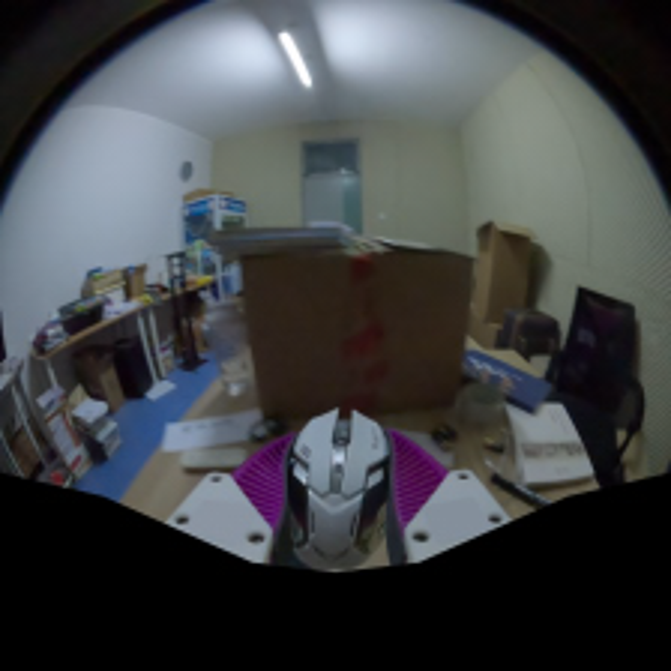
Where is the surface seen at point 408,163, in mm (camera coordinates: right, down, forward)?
(1066, -2506, 3114)

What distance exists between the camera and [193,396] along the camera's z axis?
1.780m

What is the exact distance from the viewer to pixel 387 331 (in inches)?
17.45

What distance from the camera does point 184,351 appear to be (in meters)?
2.277

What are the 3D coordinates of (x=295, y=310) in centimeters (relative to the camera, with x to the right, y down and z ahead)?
(-6.6, -4.1, 42.4)

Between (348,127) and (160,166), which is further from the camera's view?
(348,127)

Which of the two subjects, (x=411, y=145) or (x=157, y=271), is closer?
(x=157, y=271)

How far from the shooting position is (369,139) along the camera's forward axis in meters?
3.085

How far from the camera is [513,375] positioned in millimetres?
564

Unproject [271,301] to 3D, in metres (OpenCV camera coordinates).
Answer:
(-0.106, -0.055, 0.417)

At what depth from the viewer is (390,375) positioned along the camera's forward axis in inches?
18.72

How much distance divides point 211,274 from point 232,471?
3.169 metres

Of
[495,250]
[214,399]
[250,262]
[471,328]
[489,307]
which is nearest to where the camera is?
[250,262]

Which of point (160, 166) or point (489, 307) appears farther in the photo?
point (160, 166)

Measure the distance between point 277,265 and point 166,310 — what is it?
8.878 feet

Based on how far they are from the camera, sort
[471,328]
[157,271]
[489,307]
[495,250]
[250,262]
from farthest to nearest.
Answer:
[157,271], [471,328], [489,307], [495,250], [250,262]

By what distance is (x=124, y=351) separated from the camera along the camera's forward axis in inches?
62.56

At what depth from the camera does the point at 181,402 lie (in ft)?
5.538

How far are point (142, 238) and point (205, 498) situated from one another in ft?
10.684

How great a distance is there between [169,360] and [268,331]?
238.0cm

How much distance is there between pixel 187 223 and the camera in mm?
2998

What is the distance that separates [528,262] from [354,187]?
264.6cm

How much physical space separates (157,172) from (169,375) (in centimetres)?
253.0
